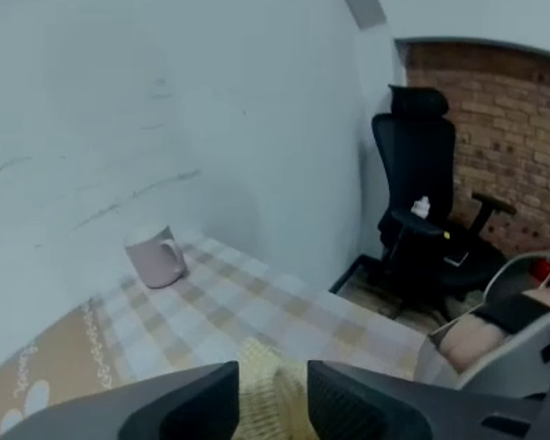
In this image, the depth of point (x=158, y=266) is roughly 30 cm.
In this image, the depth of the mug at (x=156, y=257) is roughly 29 cm.
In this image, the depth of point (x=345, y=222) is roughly 111 cm.
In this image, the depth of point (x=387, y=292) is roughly 119 cm.
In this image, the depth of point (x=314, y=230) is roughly 87 cm.
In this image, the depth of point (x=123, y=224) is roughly 35 cm.
